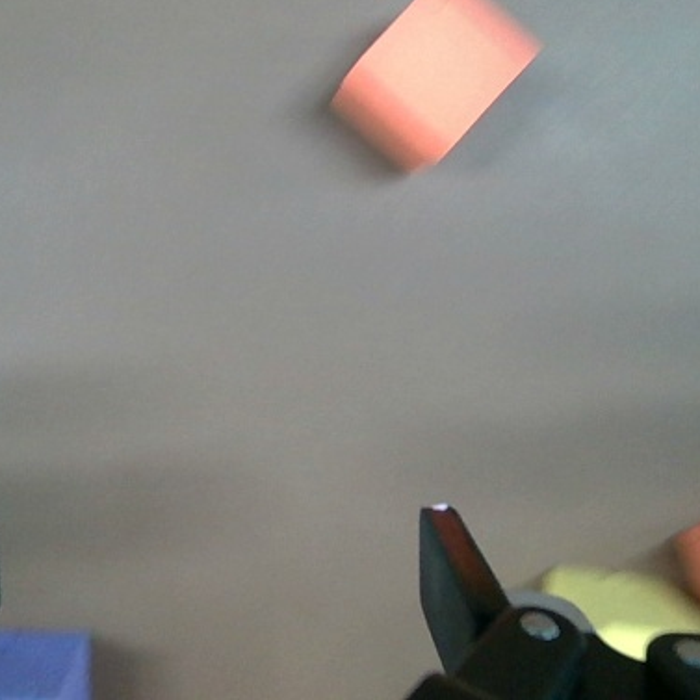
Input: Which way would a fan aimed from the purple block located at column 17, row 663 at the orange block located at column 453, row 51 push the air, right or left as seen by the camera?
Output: Right.
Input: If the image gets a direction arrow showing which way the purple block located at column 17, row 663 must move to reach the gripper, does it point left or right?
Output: Right.
